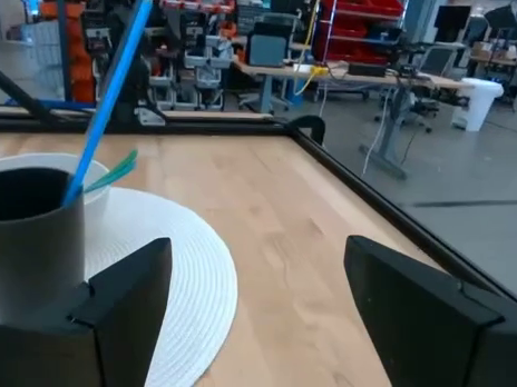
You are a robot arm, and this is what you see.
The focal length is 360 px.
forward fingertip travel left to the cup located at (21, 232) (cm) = 9.3
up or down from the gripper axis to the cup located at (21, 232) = down
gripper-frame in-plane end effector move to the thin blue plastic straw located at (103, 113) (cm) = left by 8.8; up by 1.9
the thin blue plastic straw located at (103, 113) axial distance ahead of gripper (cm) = 14.0
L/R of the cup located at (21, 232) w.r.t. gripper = left
